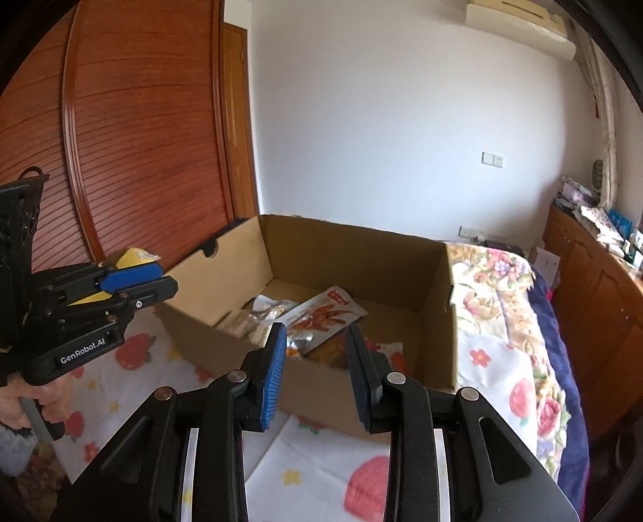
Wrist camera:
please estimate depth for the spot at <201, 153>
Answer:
0.899m, roughly.
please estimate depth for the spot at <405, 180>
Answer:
1.665m, roughly.
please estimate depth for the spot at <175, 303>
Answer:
0.262m, roughly.
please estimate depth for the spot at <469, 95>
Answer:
1.129m, roughly.
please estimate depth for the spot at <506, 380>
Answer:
0.229m, roughly.
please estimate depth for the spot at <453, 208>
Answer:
1.602m, roughly.
